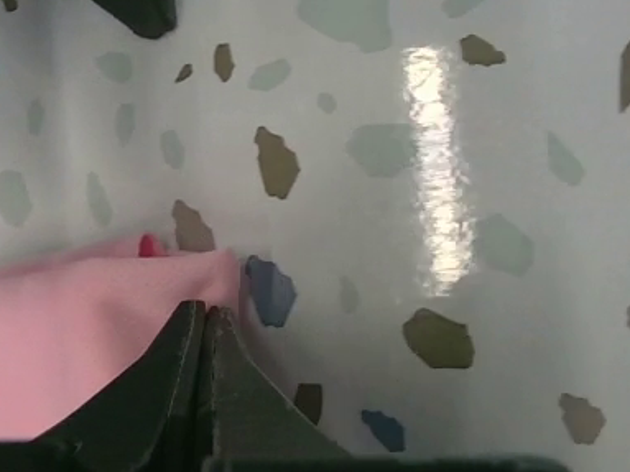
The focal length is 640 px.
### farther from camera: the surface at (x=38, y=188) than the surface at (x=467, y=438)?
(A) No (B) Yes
B

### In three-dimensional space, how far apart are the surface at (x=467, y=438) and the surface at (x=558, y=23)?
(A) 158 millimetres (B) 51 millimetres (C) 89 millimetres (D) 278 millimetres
C

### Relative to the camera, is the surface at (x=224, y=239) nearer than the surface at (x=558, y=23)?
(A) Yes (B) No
B

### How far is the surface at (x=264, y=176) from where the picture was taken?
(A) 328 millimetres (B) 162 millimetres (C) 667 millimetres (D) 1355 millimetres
B

